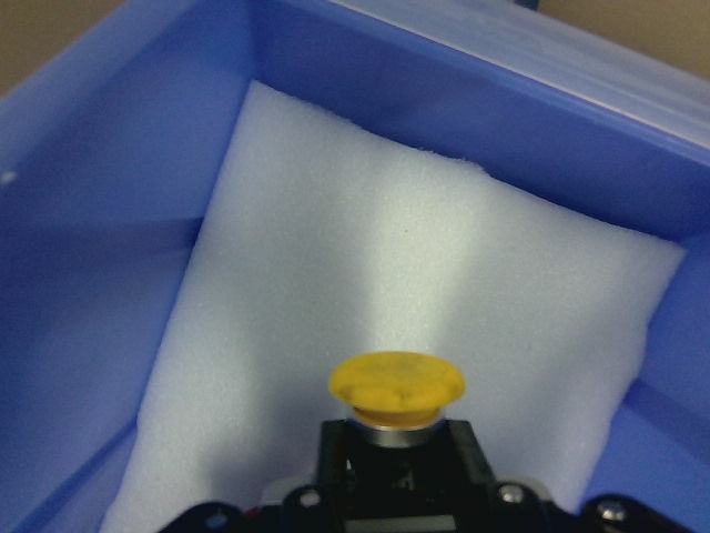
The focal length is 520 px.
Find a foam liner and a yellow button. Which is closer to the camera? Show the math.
Foam liner: at (348, 243), depth ~ 19.1 cm
Yellow button: at (395, 389), depth ~ 14.7 cm
Depths: 14.7 < 19.1
Closer: yellow button
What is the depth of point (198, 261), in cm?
19.2
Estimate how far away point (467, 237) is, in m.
0.191
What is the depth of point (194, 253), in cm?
19.1
